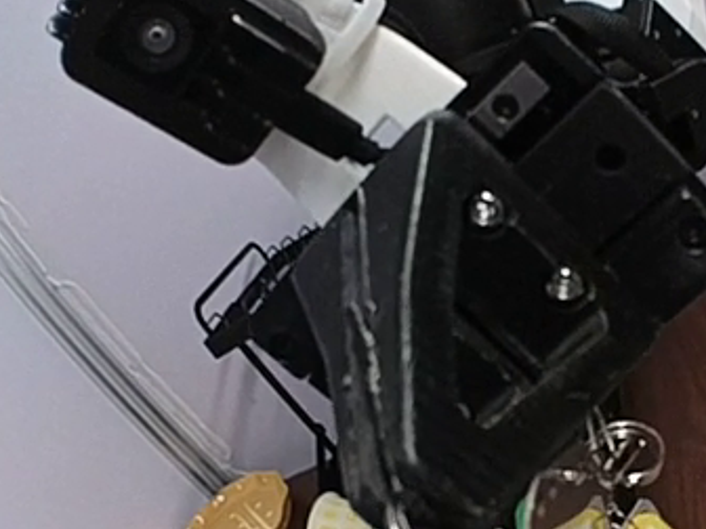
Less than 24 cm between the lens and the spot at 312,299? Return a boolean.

true

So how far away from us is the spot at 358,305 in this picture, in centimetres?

11.6 cm

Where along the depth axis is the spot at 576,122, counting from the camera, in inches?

5.5 in

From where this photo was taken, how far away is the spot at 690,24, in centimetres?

26.0 cm

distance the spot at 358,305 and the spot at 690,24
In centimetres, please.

22.6 cm

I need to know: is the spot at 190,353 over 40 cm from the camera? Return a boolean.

true

